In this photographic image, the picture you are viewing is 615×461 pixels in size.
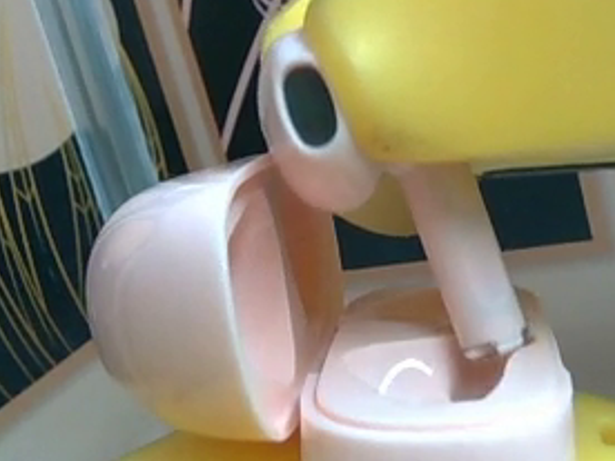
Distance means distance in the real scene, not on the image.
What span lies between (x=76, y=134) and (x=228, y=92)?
0.146 m

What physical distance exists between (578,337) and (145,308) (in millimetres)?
704

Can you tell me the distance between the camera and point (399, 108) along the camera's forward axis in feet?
0.219

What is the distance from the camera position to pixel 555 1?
0.061 metres

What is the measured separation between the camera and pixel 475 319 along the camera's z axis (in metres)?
0.071

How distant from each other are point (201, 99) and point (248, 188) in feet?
2.422

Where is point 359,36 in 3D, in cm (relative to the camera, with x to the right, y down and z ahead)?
(0.4, -1.5, 6.6)

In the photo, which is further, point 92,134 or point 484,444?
point 92,134

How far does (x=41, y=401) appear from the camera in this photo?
760mm

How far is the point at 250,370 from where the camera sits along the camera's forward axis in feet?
0.218

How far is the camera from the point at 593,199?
679 millimetres

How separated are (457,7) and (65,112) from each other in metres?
0.786

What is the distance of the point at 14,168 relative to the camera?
2.485ft

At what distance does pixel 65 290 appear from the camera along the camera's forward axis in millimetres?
794

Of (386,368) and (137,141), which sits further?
(137,141)

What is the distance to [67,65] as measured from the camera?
80.8 centimetres

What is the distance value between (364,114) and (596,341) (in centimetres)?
70.0

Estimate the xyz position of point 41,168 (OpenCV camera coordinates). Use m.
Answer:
(-0.223, -0.055, 0.784)

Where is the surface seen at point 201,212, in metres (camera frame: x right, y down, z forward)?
(-0.008, -0.001, 0.068)

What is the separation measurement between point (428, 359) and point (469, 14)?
0.027 m
